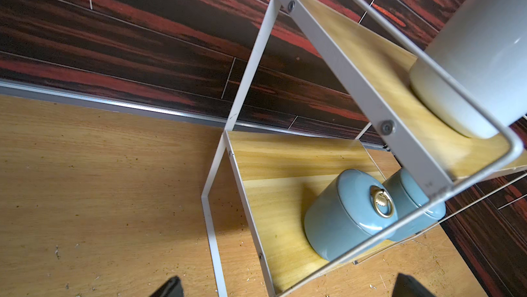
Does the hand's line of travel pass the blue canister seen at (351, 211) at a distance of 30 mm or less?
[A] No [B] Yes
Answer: A
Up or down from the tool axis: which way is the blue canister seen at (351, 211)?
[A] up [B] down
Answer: B
